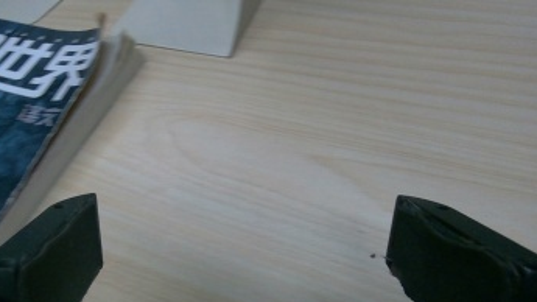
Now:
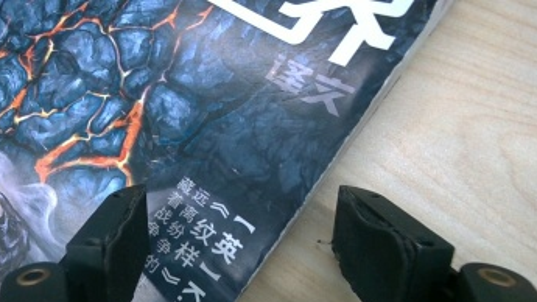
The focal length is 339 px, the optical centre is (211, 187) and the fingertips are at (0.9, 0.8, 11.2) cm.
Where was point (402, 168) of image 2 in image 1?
[111, 154]
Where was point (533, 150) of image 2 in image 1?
[186, 126]
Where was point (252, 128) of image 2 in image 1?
[6, 147]
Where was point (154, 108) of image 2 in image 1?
out of view
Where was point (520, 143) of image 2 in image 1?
[179, 124]
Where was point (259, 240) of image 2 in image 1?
out of view
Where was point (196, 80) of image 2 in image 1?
out of view
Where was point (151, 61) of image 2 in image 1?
out of view
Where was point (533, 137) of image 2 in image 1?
[187, 120]
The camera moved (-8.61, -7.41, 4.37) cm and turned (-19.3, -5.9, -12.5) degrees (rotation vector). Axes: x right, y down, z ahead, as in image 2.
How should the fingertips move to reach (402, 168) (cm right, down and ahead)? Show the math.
Same point in image 1: (111, 154)
Lens distortion: small
Without the rotation = (111, 154) rotated by (19.3, 5.9, 12.5) degrees = (163, 13)
Parallax in x = 163 − 402 = -239 px
Pixels from centre = 163 − 211 = -48 px
Depth = (focal length × move right − pixels from centre × move ahead) ÷ parallax = (339 × (-8.61) − (-48) × 4.37) ÷ (-239) = (-2918.79 − (-209.76)) ÷ (-239) = -2709.03 ÷ (-239) = 11.3 cm
Right of the camera = (x − centre x) × depth ÷ focal length = (402 − 211) × 11.3 ÷ 339 = 6.4 cm
Down from the camera = (y − centre y) × depth ÷ focal length = (168 − 187) × 11.3 ÷ 339 = -0.6 cm
Offset = (right, down, depth) − fingertips = (6.4, -0.6, 11.3) − (0.9, 0.8, 11.2) = (5.5, -1.4, 0.1) cm
Between the fingers? no
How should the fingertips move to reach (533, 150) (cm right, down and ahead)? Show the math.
Same point in image 1: (186, 126)
Lens distortion: small
Without the rotation = (186, 126) rotated by (19.3, 5.9, 12.5) degrees = (249, -5)
Parallax in x = 249 − 533 = -284 px
Pixels from centre = 249 − 211 = 38 px
Depth = (focal length × move right − pixels from centre × move ahead) ÷ parallax = (339 × (-8.61) − 38 × 4.37) ÷ (-284) = (-2918.79 − 166.06) ÷ (-284) = -3084.85 ÷ (-284) = 10.9 cm
Right of the camera = (x − centre x) × depth ÷ focal length = (533 − 211) × 10.9 ÷ 339 = 10.4 cm
Down from the camera = (y − centre y) × depth ÷ focal length = (150 − 187) × 10.9 ÷ 339 = -1.2 cm
Offset = (right, down, depth) − fingertips = (10.4, -1.2, 10.9) − (0.9, 0.8, 11.2) = (9.5, -2.0, -0.3) cm
Between the fingers? no
